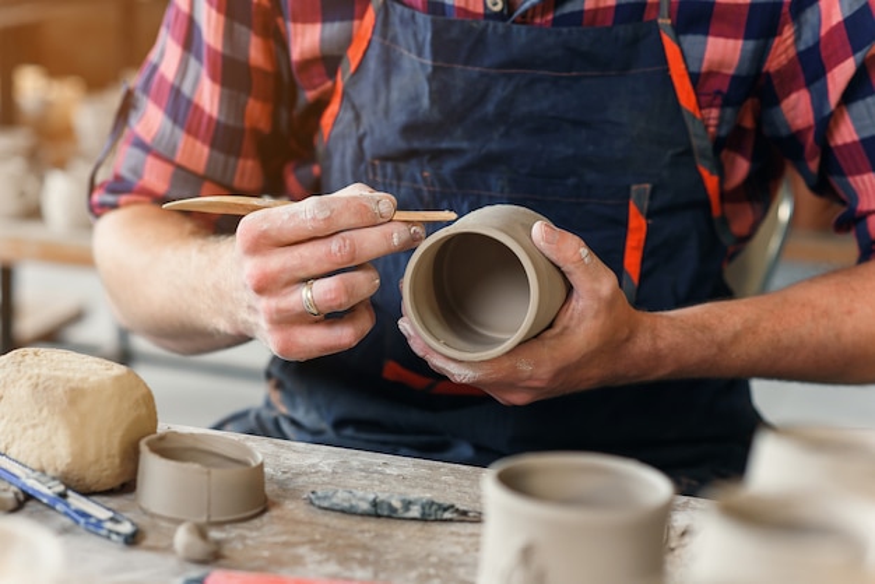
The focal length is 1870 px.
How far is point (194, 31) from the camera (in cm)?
132.2
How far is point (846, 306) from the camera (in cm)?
126.2
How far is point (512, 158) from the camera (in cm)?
123.8
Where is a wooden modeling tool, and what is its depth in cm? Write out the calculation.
Position in the image: (269, 203)
Endpoints: (165, 203), (456, 217)
Span in the image = √((456 - 165)² + (217 - 203)²) = 291 px
True span ≈ 16.3 cm
Depth = focal length × true span / span in the image = 1870 × 16.3 / 291 = 104.7 cm
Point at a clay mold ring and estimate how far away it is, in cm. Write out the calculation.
Position in the image: (200, 478)
Endpoints: (139, 468), (263, 486)
Span in the image = √((263 - 139)² + (486 - 468)²) = 125 px
True span ≈ 6.6 cm
Depth = focal length × true span / span in the image = 1870 × 6.6 / 125 = 98.7 cm
